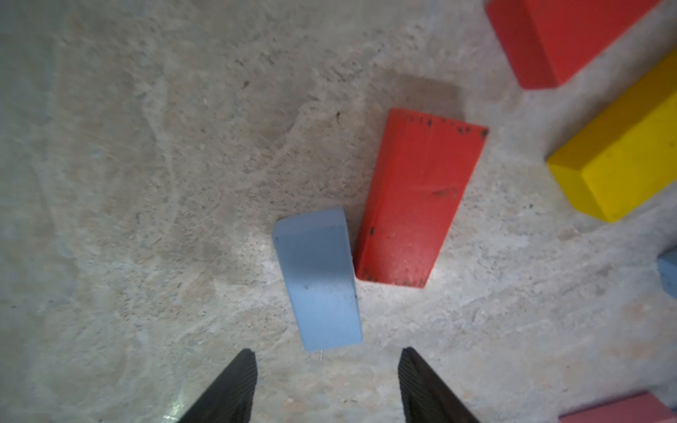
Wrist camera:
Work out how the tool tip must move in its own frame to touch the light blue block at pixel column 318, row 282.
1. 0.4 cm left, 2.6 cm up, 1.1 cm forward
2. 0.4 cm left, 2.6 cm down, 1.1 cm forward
1
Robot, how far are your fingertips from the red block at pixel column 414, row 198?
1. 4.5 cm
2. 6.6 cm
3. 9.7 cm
2
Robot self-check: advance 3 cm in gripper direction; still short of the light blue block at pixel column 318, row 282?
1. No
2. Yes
1
